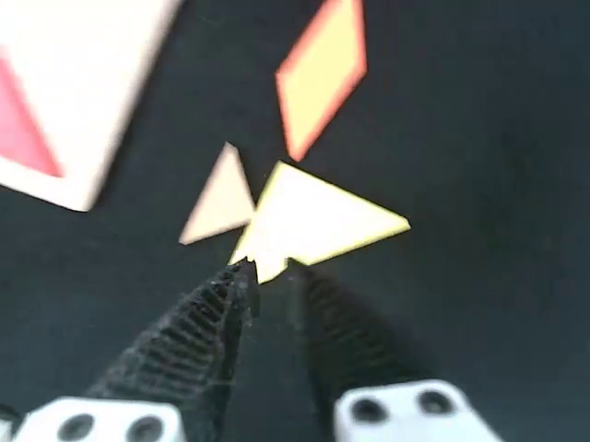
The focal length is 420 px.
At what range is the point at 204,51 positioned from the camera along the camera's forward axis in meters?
0.17

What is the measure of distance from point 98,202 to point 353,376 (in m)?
0.14

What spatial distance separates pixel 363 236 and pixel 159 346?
13.0 centimetres

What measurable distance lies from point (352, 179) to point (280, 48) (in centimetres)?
6.6

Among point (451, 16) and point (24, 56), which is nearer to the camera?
point (24, 56)

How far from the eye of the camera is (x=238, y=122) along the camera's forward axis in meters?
0.18

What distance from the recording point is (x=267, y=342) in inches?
8.38

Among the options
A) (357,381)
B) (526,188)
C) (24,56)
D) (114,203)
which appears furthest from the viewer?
(526,188)

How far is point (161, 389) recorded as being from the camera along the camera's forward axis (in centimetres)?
8.2

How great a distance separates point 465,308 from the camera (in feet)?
0.75

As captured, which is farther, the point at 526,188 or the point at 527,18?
the point at 526,188

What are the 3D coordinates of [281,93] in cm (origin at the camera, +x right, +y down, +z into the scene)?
(-0.3, -5.2, 18.0)

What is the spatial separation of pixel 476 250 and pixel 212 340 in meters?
0.17

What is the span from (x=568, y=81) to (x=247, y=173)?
0.16 m

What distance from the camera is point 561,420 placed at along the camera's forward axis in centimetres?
26.6

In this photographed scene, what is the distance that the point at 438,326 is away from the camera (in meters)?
0.23

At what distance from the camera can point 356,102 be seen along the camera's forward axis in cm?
18.7

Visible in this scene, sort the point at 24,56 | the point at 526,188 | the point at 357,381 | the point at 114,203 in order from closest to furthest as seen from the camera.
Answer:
the point at 357,381 < the point at 24,56 < the point at 114,203 < the point at 526,188

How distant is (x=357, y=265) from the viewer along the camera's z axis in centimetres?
20.9

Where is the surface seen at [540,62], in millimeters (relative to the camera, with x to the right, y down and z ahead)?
(119, -72, 198)

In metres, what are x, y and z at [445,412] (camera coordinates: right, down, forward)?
(0.028, 0.036, 0.076)

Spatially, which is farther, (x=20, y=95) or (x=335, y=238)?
(x=335, y=238)

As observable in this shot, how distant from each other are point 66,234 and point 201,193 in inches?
2.35
